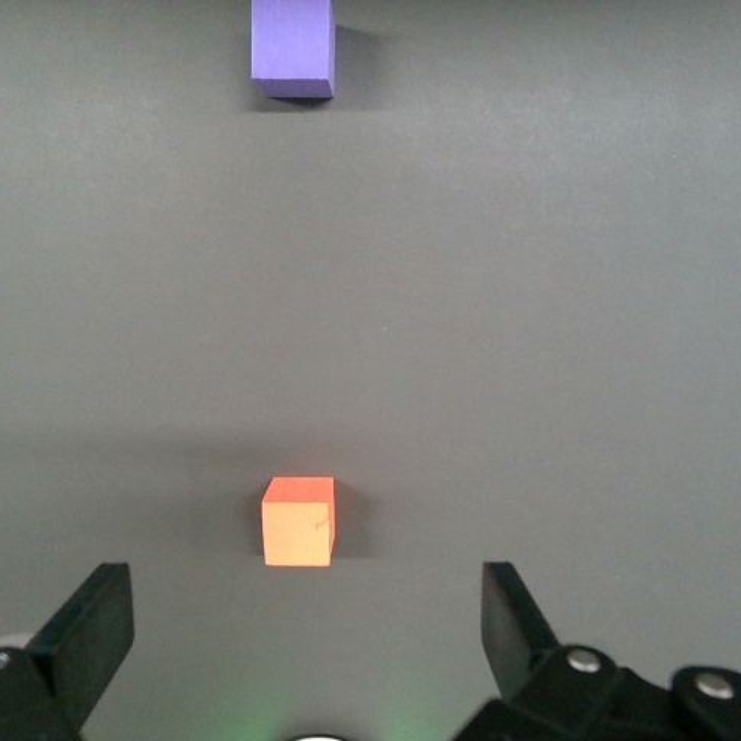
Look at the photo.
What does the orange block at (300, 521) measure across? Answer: approx. 6.7 cm
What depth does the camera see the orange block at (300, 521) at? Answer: approx. 53.8 cm
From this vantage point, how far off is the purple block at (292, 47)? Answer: approx. 45.9 cm
